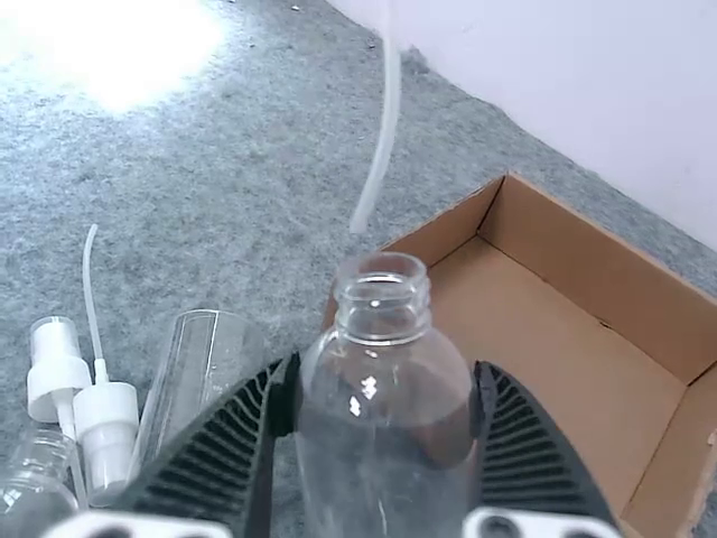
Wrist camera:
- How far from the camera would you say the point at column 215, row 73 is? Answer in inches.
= 16.6
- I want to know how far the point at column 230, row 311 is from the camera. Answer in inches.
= 10.2
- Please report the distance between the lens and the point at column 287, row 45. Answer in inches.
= 19.1
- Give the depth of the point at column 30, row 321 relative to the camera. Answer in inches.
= 9.2
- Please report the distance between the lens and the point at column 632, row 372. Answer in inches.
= 11.1
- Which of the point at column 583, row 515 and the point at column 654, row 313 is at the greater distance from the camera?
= point at column 654, row 313
